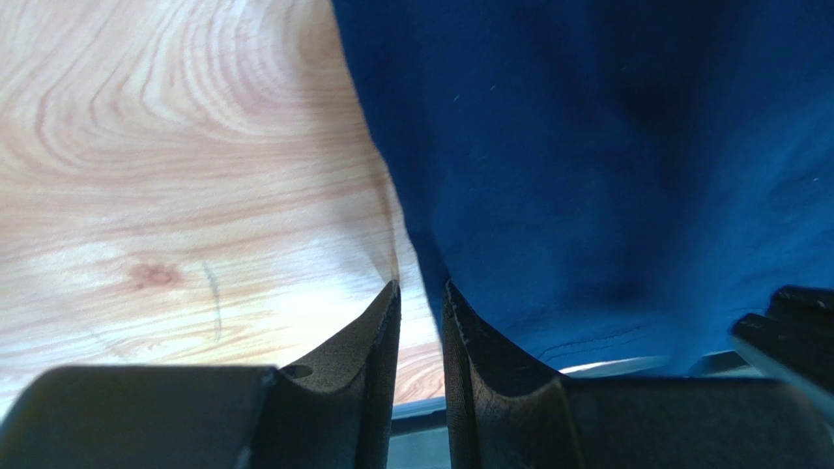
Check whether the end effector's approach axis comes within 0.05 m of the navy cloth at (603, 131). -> nope
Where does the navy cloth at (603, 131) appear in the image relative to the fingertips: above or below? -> above
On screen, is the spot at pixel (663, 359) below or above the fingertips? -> below
